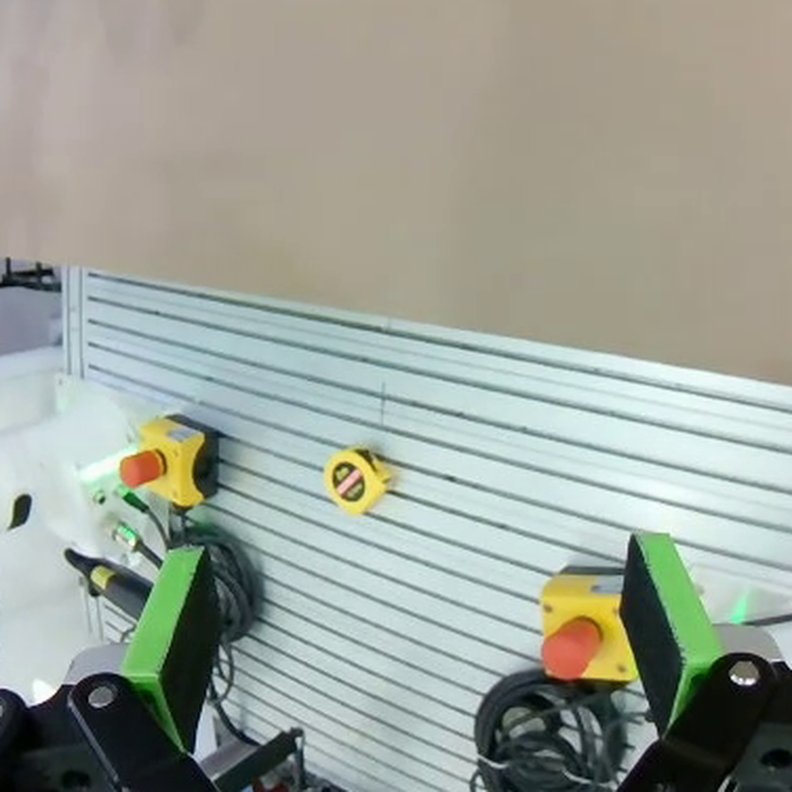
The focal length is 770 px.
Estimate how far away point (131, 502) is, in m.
0.85
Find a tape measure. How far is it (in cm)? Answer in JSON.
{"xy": [354, 472], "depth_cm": 70.7}
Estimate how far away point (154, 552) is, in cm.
86.1
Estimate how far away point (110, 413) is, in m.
0.88
